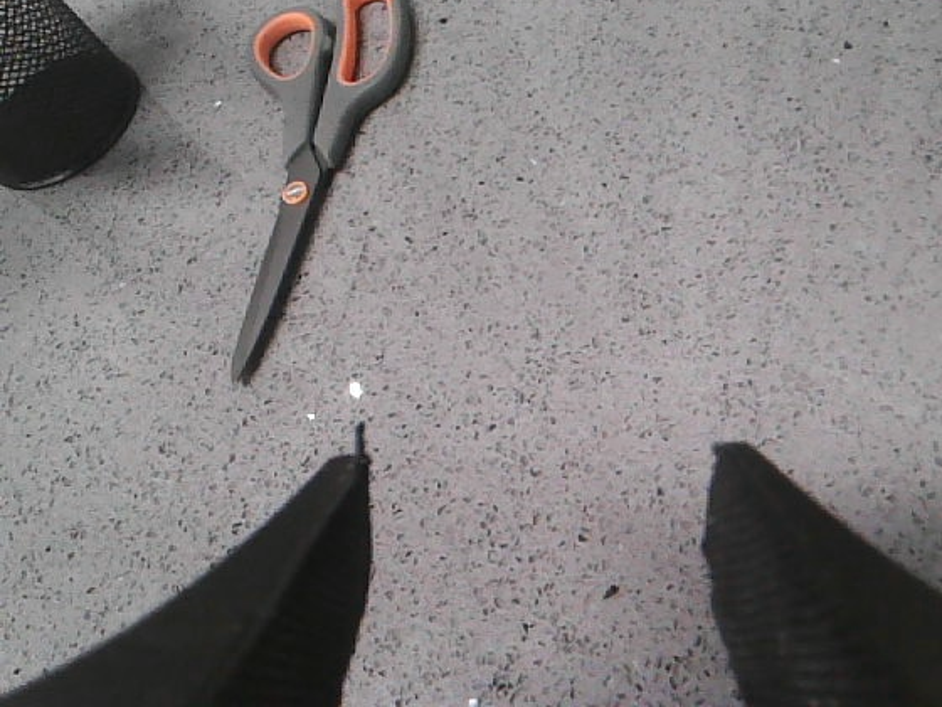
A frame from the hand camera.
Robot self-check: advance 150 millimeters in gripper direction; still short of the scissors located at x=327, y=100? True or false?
true
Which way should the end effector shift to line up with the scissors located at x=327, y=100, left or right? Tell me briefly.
left
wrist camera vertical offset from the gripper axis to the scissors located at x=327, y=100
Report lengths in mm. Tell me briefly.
21 millimeters up in the wrist view.
